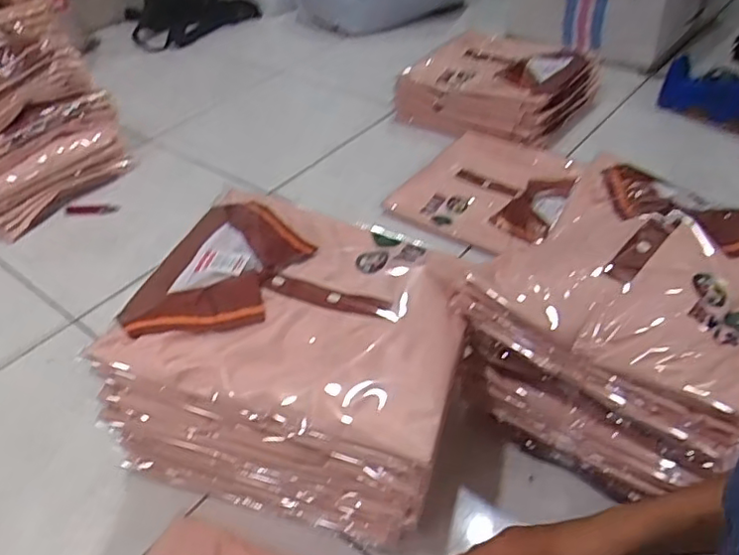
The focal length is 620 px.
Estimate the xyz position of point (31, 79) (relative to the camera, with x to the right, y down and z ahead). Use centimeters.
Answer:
(-60.7, -35.5, 113.8)

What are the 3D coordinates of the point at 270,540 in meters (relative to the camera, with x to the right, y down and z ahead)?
(-0.104, 0.277, 0.655)

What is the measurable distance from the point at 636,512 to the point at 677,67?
4.131 feet

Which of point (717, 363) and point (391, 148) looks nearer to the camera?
point (717, 363)

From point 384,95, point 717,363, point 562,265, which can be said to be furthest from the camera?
point 384,95

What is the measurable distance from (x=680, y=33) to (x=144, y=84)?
1.628m

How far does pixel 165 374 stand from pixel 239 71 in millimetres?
1181

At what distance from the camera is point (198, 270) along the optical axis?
65.0 centimetres

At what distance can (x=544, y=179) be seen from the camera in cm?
111.2

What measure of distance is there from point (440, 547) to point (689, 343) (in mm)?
329

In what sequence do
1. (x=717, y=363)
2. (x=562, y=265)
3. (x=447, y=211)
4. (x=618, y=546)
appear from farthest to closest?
(x=447, y=211)
(x=562, y=265)
(x=717, y=363)
(x=618, y=546)

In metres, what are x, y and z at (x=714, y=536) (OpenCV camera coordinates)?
(0.248, 0.186, 0.435)

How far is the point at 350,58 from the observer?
5.500 feet

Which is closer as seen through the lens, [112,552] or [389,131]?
[112,552]

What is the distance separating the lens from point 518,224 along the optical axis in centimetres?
103.2

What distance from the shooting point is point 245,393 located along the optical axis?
1.824 feet

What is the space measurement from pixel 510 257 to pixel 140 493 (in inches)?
19.85

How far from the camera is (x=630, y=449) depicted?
0.610 metres

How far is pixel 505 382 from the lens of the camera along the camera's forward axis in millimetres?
675

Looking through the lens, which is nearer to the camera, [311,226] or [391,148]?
[311,226]

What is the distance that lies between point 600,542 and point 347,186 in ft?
3.263

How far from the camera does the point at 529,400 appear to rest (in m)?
0.666

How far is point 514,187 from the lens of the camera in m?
1.106
